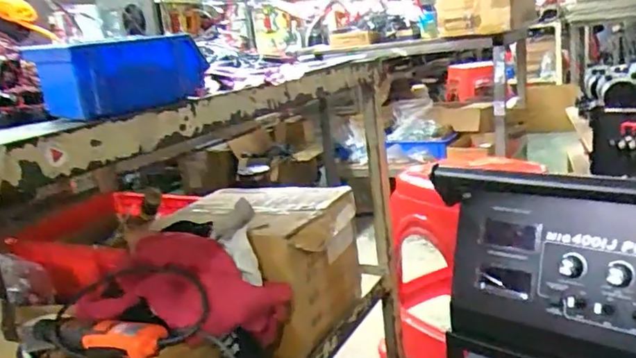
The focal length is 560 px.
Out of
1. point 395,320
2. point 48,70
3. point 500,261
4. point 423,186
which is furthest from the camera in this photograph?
point 423,186

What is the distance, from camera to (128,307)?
736 millimetres

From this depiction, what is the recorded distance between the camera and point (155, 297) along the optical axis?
73.4 cm

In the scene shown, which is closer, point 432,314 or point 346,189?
point 346,189

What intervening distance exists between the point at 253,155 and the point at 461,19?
107.7 centimetres

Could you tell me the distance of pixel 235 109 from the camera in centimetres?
63.7

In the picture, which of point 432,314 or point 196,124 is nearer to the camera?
point 196,124

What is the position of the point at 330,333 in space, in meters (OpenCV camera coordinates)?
(0.019, 0.240, 0.865)

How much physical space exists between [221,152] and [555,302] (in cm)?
210.6

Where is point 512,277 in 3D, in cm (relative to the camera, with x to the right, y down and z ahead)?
(24.3, 12.4, 69.6)

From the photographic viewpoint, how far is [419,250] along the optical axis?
2025 mm

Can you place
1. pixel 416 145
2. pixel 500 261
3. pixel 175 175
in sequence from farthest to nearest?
1. pixel 175 175
2. pixel 416 145
3. pixel 500 261

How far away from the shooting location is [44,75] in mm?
554

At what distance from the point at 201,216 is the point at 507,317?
51.0 cm

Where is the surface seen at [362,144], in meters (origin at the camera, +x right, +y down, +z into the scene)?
(0.189, -0.148, 2.386)

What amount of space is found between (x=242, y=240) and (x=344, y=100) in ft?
6.671

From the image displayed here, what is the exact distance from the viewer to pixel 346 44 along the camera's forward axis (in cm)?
223.6

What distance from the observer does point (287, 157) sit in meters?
2.485

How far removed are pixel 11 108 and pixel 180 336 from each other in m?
0.319

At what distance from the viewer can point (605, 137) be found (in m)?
1.126

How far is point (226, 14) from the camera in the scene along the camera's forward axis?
2.039 metres

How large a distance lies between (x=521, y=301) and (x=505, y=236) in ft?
0.265

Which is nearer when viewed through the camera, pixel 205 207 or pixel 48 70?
pixel 48 70
